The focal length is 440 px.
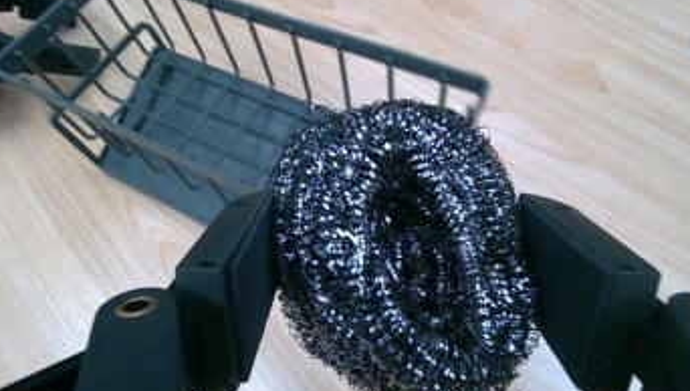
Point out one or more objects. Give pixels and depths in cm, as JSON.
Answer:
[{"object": "steel wool scourer", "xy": [402, 256], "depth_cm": 8.4}]

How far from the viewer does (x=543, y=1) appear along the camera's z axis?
346 mm

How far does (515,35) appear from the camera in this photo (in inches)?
13.09

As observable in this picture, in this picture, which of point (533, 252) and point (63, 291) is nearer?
point (533, 252)

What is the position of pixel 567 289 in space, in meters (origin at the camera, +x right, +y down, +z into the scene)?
(0.040, 0.017, 0.077)

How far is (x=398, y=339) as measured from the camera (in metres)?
0.08

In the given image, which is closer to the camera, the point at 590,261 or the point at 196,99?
the point at 590,261

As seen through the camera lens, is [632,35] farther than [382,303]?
Yes

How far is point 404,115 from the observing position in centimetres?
9.2

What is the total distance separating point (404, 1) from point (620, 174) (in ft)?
0.70

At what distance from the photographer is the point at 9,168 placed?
32.6cm

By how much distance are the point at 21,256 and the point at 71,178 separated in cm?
6.1

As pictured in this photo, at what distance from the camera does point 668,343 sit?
6.1 cm

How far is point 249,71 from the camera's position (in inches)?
13.55

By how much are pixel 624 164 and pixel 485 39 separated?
0.14 meters

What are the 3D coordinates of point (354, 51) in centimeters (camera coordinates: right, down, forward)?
(0.5, -7.0, 21.4)

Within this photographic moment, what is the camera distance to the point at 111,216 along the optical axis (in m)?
0.30
